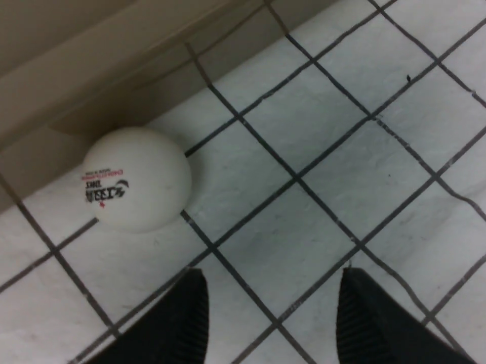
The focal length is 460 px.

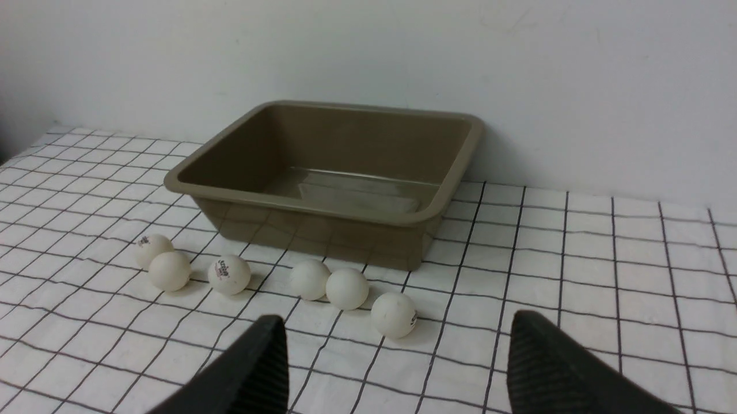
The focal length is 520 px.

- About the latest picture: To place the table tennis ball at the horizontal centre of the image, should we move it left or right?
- right
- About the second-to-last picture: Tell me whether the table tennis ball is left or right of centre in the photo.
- left
